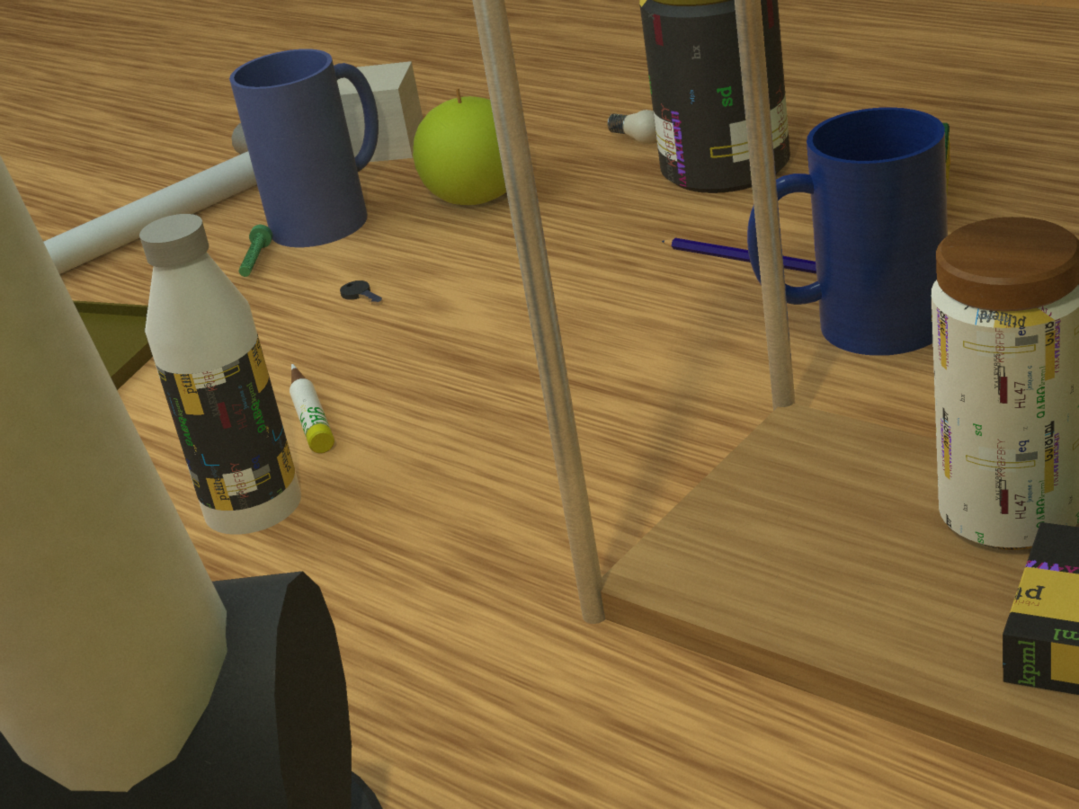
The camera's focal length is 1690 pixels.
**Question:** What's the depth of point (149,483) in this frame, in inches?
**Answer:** 19.2

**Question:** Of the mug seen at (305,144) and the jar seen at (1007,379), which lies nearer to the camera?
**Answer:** jar

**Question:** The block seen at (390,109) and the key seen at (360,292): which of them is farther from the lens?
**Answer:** block

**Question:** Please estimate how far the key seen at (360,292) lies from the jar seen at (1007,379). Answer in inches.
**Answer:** 19.4

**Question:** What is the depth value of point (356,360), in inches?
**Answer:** 39.1

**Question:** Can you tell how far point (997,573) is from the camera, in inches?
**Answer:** 28.2

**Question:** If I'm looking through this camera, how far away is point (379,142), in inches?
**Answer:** 48.8

